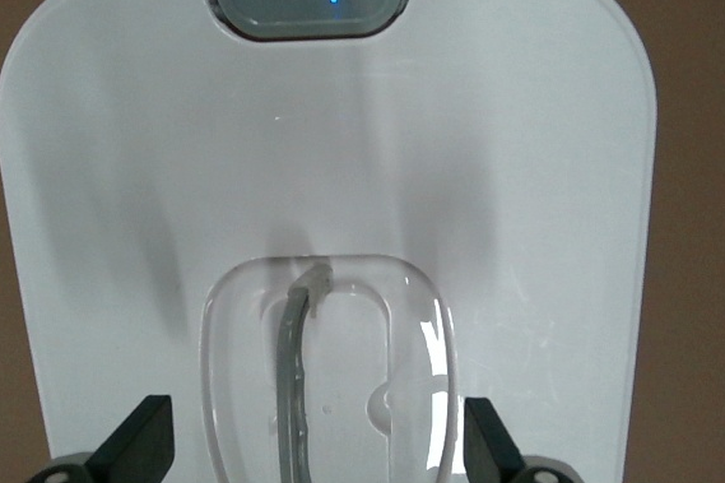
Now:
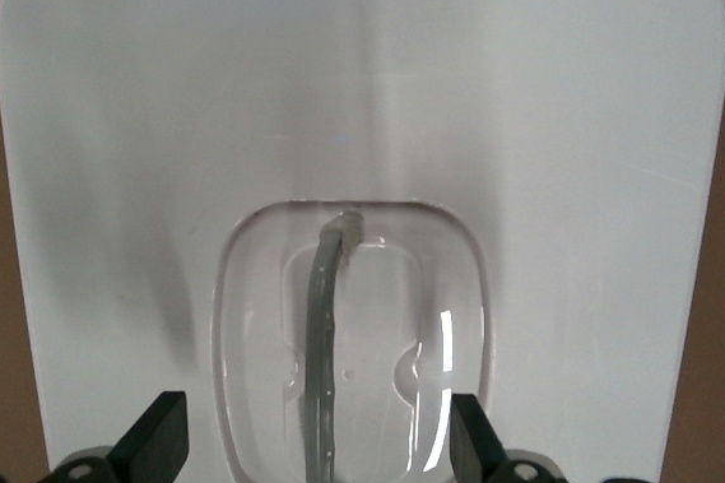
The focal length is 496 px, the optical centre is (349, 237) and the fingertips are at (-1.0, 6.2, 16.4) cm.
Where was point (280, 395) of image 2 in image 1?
[266, 430]
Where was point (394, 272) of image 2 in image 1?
[365, 316]
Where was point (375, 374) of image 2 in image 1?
[350, 408]
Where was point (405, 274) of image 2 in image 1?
[375, 318]
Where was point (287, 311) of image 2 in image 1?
[268, 354]
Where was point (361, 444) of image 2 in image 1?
[341, 471]
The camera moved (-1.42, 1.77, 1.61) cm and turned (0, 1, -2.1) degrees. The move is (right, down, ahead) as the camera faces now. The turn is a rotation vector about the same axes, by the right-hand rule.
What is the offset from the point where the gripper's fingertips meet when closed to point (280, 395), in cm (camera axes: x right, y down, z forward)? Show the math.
Match in image 1: (266, 430)
Lens distortion: small
With the camera's turn undone = (266, 430) rotated by (0, -1, 2.1) degrees = (250, 427)
Disparity in y = 427 − 395 = 32 px
Pixels from centre = 427 − 237 = 190 px
Depth = (focal length × move down − pixels from centre × move ahead) / disparity = (496 × 1.77 − 190 × 1.61) / 32 = (877.92 − 305.9) / 32 = 572.02 / 32 = 17.9 cm
Right of the camera = (x − centre x) × depth / focal length = (280 − 349) × 17.9 / 496 = -2.5 cm
Down from the camera = (y − centre y) × depth / focal length = (395 − 237) × 17.9 / 496 = 5.7 cm
From the fingertips = (right, down, depth) − fingertips = (-2.5, 5.7, 17.9) − (-1.0, 6.2, 16.4) = (-1.5, -0.5, 1.5) cm
Between the fingers? no
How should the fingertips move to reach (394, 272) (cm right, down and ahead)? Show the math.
Match in image 1: (365, 316)
Lens distortion: small
With the camera's turn undone = (365, 316) rotated by (0, -1, 2.1) degrees = (353, 316)
Disparity in y = 316 − 272 = 44 px
Pixels from centre = 316 − 237 = 79 px
Depth = (focal length × move down − pixels from centre × move ahead) / disparity = (496 × 1.77 − 79 × 1.61) / 44 = (877.92 − 127.19) / 44 = 750.73 / 44 = 17.1 cm
Right of the camera = (x − centre x) × depth / focal length = (394 − 349) × 17.1 / 496 = 1.6 cm
Down from the camera = (y − centre y) × depth / focal length = (272 − 237) × 17.1 / 496 = 1.2 cm
From the fingertips = (right, down, depth) − fingertips = (1.6, 1.2, 17.1) − (-1.0, 6.2, 16.4) = (2.6, -5.0, 0.7) cm
Between the fingers? no
